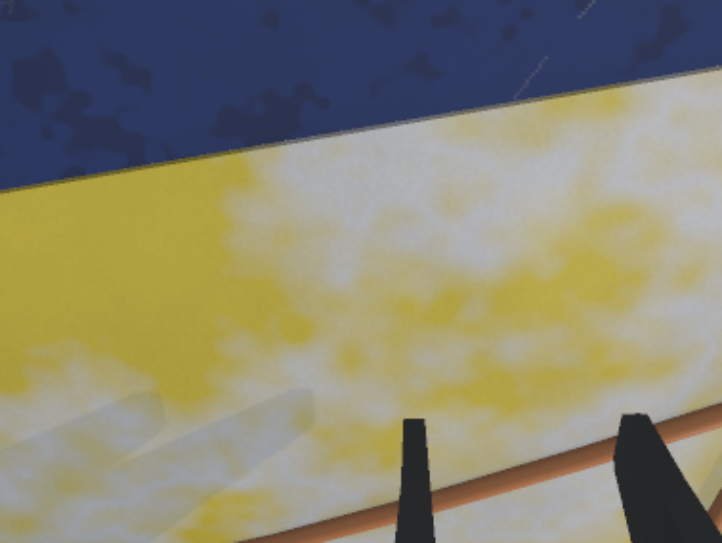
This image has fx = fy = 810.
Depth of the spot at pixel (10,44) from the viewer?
Looks like 12.3 cm.
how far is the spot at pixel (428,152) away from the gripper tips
Around 4.7 cm, I'd say.
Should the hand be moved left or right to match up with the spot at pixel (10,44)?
left
